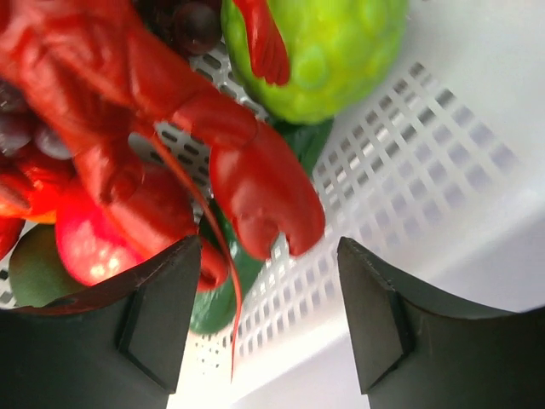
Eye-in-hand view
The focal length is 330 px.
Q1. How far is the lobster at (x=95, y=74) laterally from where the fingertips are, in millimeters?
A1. Left by 50 millimeters.

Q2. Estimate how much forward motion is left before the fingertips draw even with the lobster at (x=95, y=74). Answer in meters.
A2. 0.009 meters.

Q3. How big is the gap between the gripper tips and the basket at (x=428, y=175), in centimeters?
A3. 7.6 centimeters.

